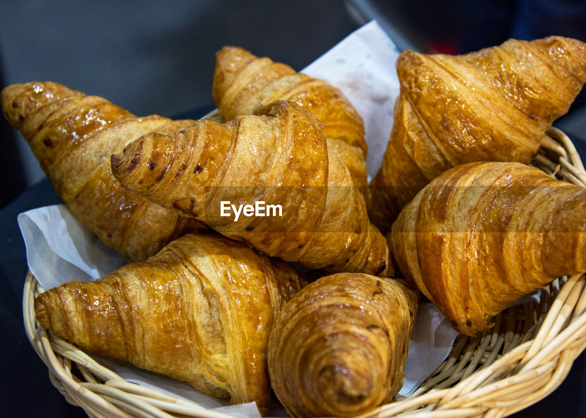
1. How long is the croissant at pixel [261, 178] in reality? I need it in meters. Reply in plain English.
Approximately 0.130 meters.
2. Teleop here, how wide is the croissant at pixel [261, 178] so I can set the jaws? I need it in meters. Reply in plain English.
Roughly 0.070 meters.
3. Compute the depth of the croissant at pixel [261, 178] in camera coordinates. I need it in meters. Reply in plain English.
Somewhere near 0.346 meters.
